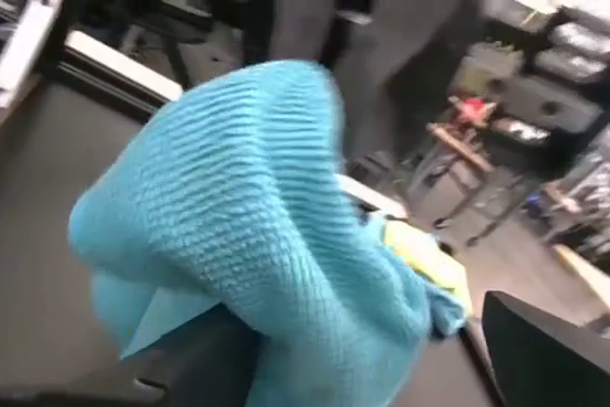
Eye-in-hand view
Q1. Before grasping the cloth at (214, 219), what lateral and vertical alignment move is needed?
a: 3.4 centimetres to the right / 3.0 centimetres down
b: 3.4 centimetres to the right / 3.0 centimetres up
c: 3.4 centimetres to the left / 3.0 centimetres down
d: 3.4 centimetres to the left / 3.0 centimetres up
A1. d: 3.4 centimetres to the left / 3.0 centimetres up

